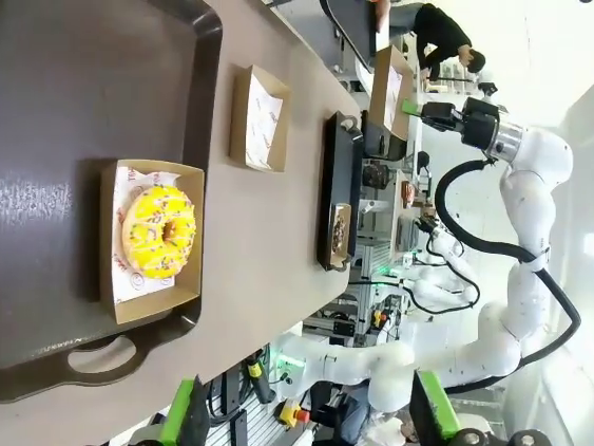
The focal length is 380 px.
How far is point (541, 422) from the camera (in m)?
3.331
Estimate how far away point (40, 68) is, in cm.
22.9
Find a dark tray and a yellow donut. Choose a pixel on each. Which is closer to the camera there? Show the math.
Dark tray: pixel (30, 127), depth ≈ 23.4 cm
Yellow donut: pixel (157, 231), depth ≈ 35.1 cm
Compare the depths: 23.4 < 35.1
Closer to the camera: dark tray
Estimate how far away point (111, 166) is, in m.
0.289
